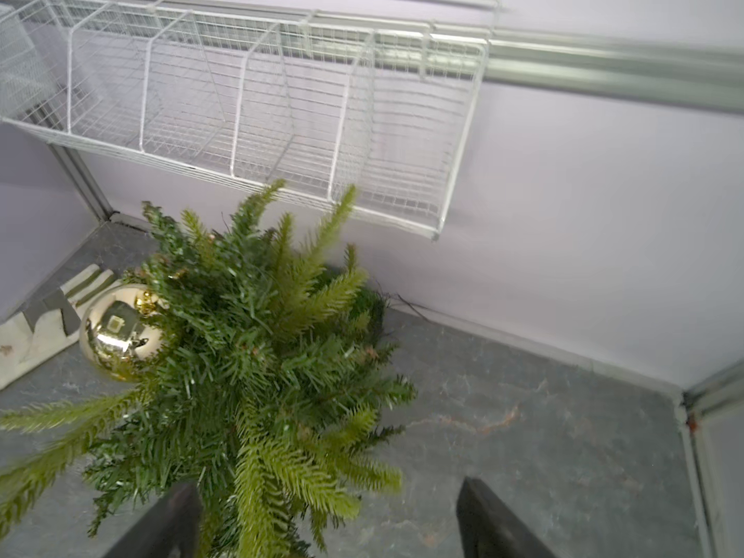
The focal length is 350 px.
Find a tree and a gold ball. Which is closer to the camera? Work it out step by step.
Tree: at (248, 410), depth: about 25.1 cm
Gold ball: at (120, 341), depth: about 19.8 cm
Compare the depths: 19.8 < 25.1
Closer to the camera: gold ball
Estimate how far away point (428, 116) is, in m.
0.401
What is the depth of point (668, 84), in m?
0.286
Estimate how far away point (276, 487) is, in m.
0.214
